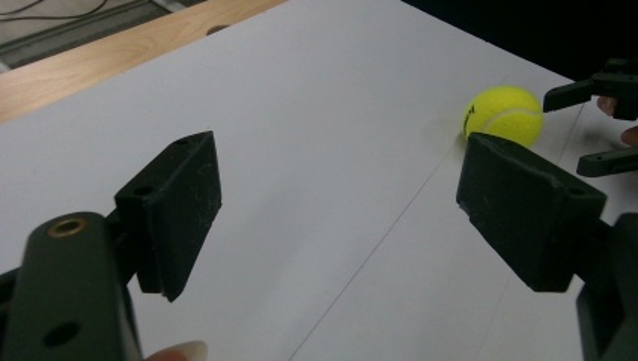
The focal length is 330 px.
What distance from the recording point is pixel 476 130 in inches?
11.65

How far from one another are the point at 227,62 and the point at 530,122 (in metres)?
0.305

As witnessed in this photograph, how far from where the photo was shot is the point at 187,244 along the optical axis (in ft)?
0.273

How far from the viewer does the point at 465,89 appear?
39.2 cm

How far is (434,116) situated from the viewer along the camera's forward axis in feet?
1.154

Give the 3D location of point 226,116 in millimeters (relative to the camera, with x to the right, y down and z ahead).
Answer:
(-88, -61, 310)

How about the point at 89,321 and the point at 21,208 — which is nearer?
the point at 89,321

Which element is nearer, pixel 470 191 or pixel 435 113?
pixel 470 191

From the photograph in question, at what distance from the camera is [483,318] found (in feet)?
0.742

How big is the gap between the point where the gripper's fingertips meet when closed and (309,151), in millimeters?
190

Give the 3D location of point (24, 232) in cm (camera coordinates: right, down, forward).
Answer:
(-20.0, 3.5, 22.0)

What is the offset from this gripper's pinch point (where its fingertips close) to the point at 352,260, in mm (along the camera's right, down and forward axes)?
(20, 63, 130)

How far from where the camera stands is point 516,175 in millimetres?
82

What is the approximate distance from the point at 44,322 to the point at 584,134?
18.75 inches

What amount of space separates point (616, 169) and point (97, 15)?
80.05 inches

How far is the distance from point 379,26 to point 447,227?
1.037 ft

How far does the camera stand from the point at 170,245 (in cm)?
7.6

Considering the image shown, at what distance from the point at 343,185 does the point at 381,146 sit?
0.063 meters

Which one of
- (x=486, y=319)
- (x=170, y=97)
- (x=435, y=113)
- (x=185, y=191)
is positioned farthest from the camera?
(x=435, y=113)

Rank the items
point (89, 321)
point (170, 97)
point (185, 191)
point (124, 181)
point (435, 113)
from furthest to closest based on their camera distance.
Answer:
point (435, 113) → point (170, 97) → point (124, 181) → point (185, 191) → point (89, 321)

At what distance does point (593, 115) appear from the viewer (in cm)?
39.4

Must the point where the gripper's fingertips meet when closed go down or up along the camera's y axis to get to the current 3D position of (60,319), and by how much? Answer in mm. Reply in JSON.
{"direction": "down", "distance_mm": 25}

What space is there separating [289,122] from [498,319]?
0.770 ft

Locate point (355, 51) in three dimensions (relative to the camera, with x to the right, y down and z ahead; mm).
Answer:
(46, -160, 405)

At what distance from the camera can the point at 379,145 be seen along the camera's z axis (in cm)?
31.4

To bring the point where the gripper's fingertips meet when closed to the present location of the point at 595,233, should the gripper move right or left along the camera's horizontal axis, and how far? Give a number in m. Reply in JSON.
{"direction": "right", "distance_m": 0.056}

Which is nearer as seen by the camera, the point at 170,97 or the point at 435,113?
the point at 170,97
